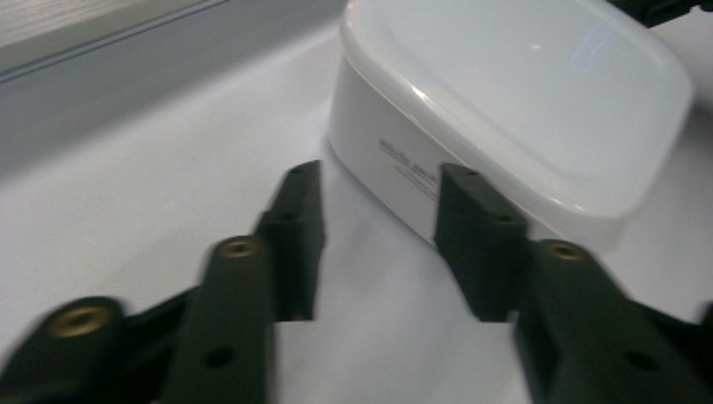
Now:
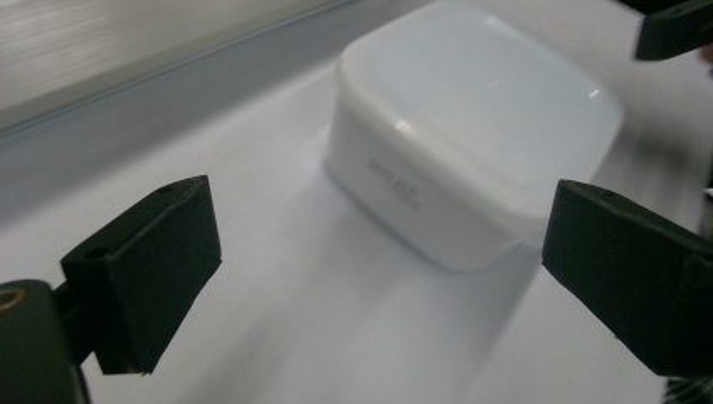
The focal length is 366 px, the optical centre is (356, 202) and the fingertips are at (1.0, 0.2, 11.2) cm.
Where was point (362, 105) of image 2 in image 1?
[372, 69]
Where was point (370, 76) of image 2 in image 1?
[381, 31]
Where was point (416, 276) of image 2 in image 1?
[432, 276]
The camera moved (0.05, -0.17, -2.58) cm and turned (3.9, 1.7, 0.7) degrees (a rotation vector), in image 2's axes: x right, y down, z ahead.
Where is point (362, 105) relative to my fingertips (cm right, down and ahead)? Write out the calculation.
In image 1: (372, 69)
Lens distortion: small
Without the rotation = (372, 69) rotated by (-3.9, -1.7, -0.7) degrees = (359, 97)
Parallax in y = 97 − 105 = -8 px, too small to triangulate
Estimated depth ≈ 15.3 cm
Right of the camera = (x − centre x) × depth ÷ focal length = (362 − 356) × 15.3 ÷ 366 = 0.3 cm
Down from the camera = (y − centre y) × depth ÷ focal length = (105 − 202) × 15.3 ÷ 366 = -4.1 cm
Offset = (right, down, depth) − fingertips = (0.3, -4.1, 15.3) − (1.0, 0.2, 11.2) = (-0.7, -4.3, 4.1) cm
Between the fingers? no
